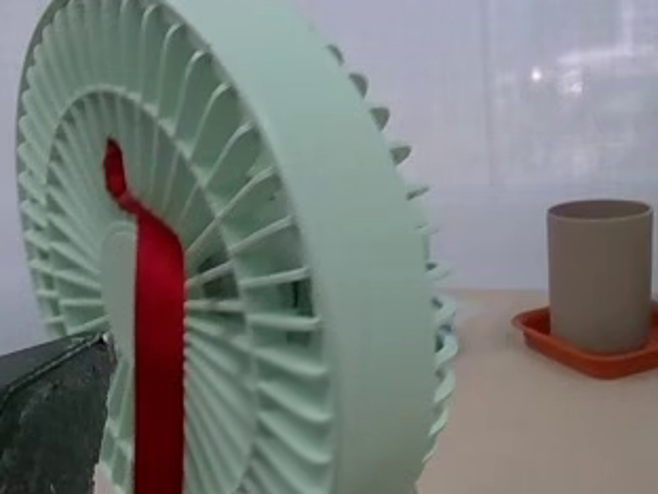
**How much jaw opening does the brown cup require (meters)?**
0.067 m

**Estimate the camera's range to the pale green fan @ (243, 127). [meters]**
0.139 m

